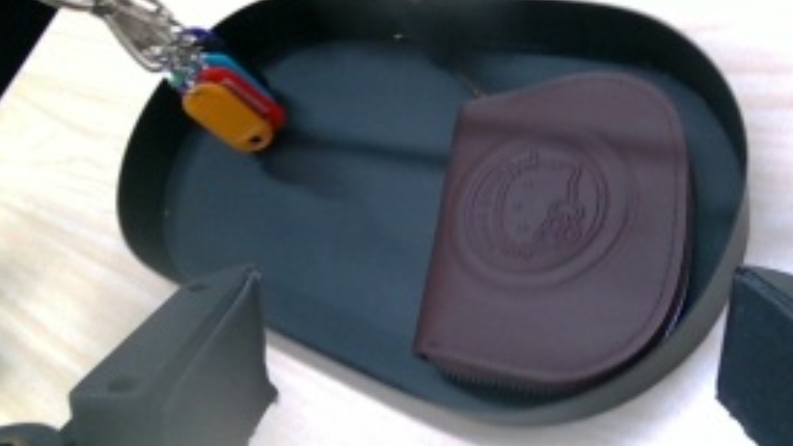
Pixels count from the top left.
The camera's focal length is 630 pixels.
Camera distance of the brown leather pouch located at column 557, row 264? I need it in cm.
19 cm
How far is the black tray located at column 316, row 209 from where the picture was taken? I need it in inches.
11 in
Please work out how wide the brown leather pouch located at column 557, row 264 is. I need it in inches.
3 in
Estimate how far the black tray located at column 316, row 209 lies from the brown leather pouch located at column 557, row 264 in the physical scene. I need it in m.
0.13 m
